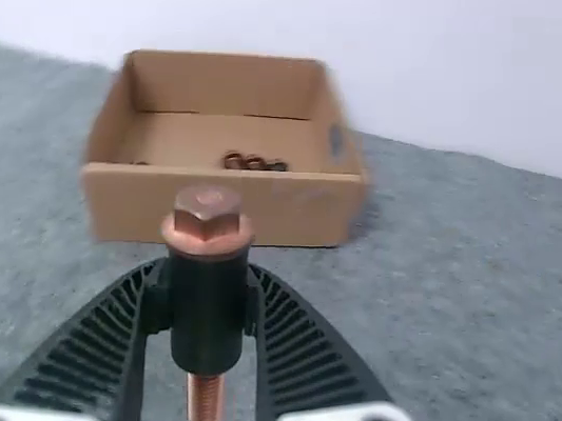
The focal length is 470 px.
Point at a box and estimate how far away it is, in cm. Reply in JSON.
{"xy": [178, 109], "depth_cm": 48.8}
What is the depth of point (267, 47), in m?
0.479
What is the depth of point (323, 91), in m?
0.453
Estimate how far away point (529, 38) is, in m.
0.402
